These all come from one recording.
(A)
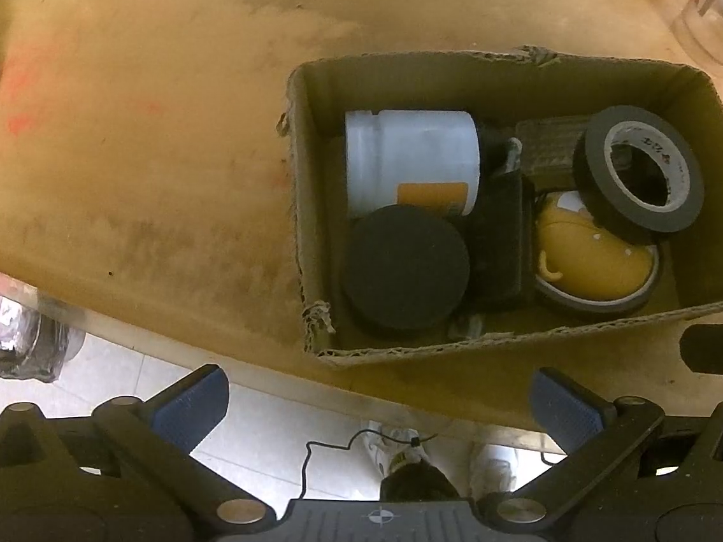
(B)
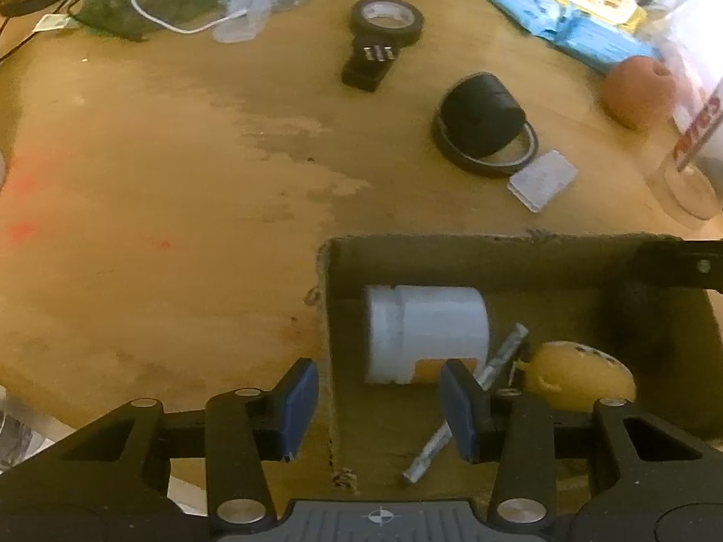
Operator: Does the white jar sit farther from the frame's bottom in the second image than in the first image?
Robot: No
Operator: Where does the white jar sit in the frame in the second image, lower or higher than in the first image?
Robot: Lower
